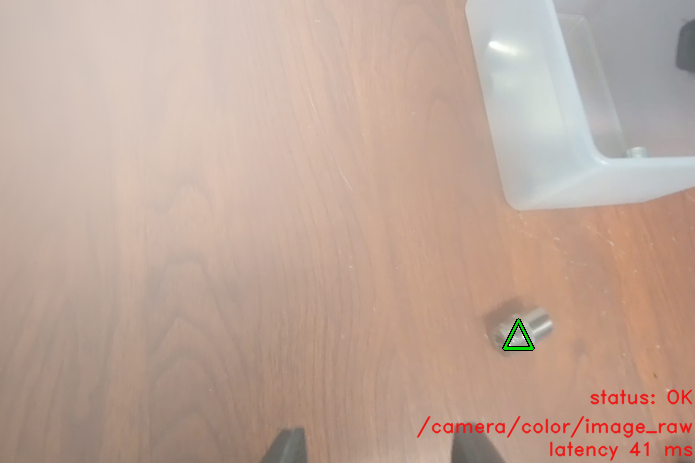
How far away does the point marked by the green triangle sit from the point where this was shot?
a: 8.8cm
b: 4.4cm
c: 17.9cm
c

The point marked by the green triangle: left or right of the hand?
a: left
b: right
b

